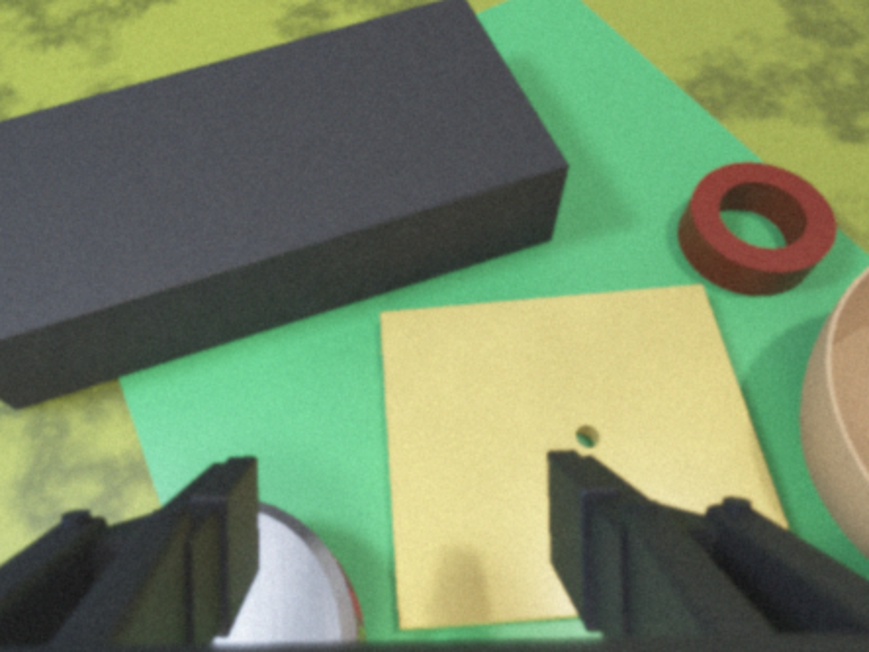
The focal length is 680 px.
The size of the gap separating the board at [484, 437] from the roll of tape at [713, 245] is 0.4 inches.
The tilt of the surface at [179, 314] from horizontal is 90°.
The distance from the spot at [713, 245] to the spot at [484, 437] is 4.5 inches.
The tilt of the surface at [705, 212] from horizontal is 0°.
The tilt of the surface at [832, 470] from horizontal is 78°.
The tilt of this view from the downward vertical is 27°.
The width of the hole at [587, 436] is 0.3 inches.
